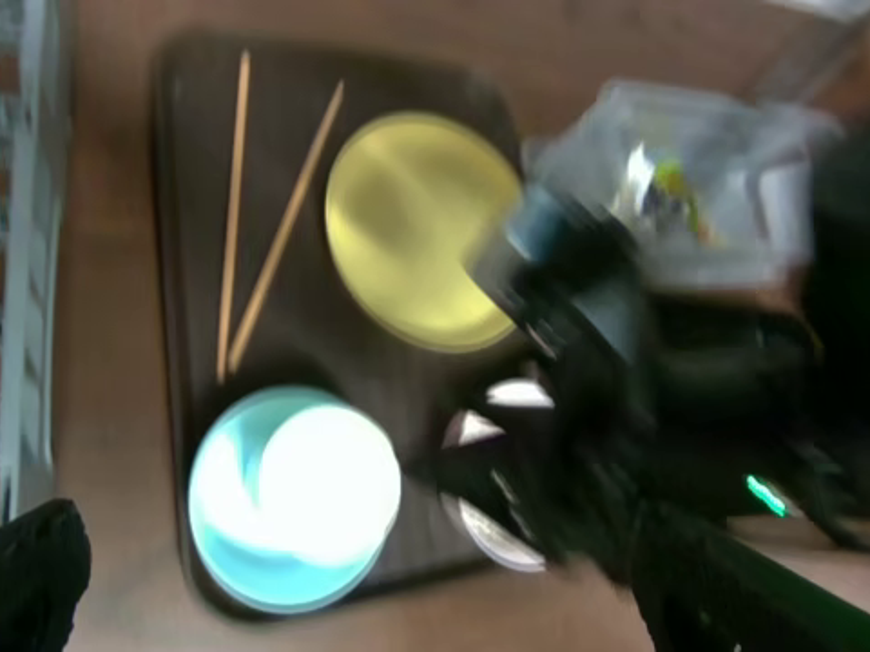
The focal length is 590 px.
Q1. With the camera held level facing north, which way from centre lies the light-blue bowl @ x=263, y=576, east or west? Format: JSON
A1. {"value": "west"}

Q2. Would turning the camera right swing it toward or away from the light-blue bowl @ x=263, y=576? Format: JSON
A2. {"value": "away from"}

